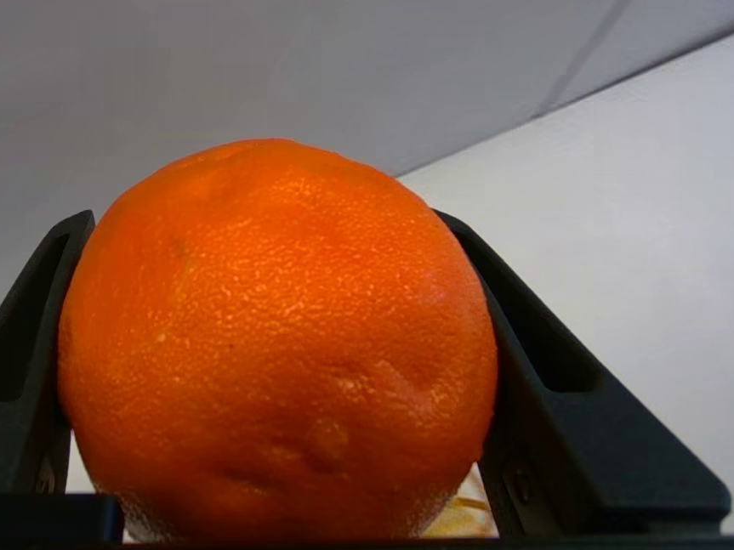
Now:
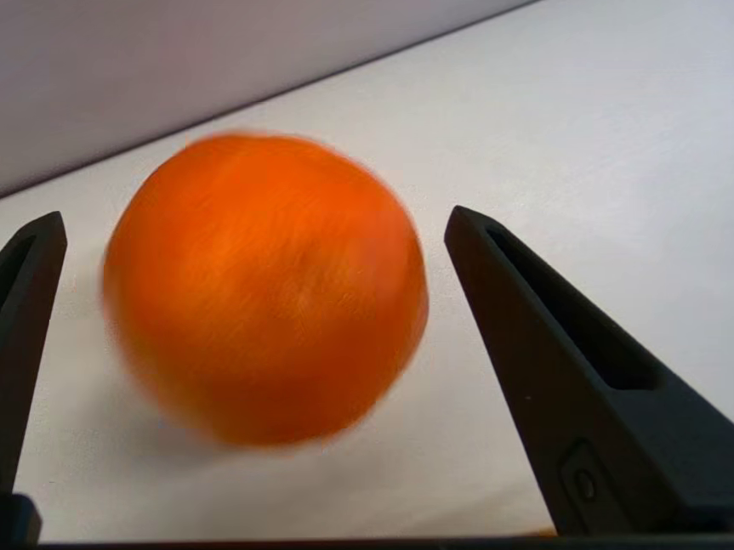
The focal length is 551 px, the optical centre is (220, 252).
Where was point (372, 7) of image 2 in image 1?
hidden
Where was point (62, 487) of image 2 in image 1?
hidden
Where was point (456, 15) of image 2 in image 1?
hidden
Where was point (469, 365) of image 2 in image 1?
hidden
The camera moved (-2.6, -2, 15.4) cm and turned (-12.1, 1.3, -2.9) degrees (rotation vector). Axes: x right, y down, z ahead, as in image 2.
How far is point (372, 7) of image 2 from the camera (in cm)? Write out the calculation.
In image 1: hidden, so can't triangulate
Estimated depth ≈ 16.6 cm
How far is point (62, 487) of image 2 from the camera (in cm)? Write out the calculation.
In image 1: hidden, so can't triangulate
Estimated depth ≈ 16.3 cm
